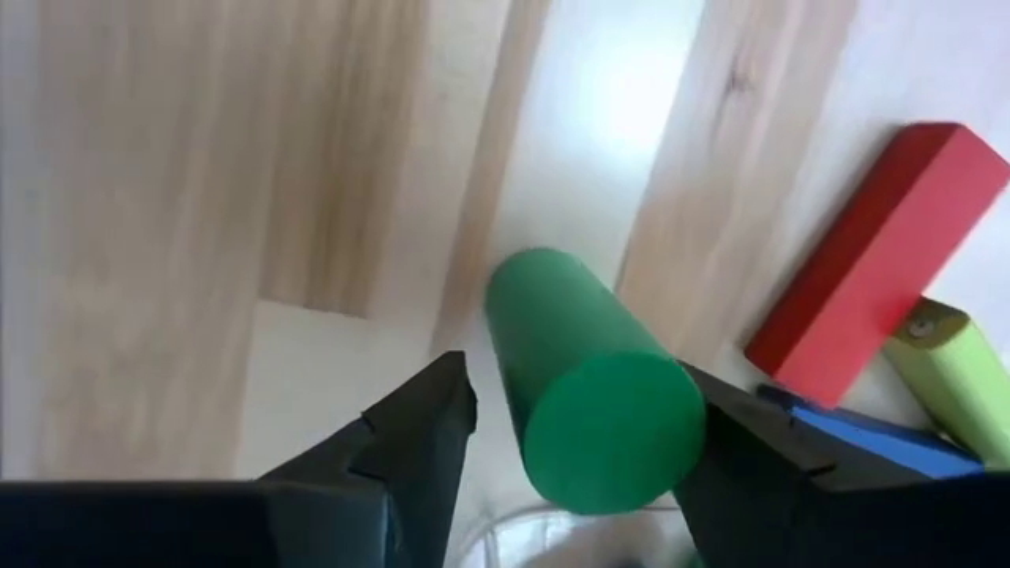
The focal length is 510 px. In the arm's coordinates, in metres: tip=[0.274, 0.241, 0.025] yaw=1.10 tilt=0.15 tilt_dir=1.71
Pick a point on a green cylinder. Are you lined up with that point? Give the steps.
Green cylinder: pixel (587, 379)
Spot straight below the gripper: (564, 373)
Error right in the picture ≈ -0.004 m
Error up in the picture ≈ 0.015 m
Picture right, in the arm's axes = (cos(yaw), sin(yaw)) = (cos(1.10), sin(1.10)) = (0.454, 0.891)
Picture up, in the arm's axes = (-sin(yaw), cos(yaw)) = (-0.891, 0.454)
Move = error right × picture right + error up × picture up = -0.004 × (0.454, 0.891) + 0.015 × (-0.891, 0.454) = (-0.015, 0.003) m
Goal = tip + move = (0.274, 0.241) + (-0.015, 0.003) = (0.259, 0.244) m
Length of the move = √((-0.015)² + 0.003²) = 0.015 m
Lined up (within 0.02 m)? 0.015 < 0.02, so yes
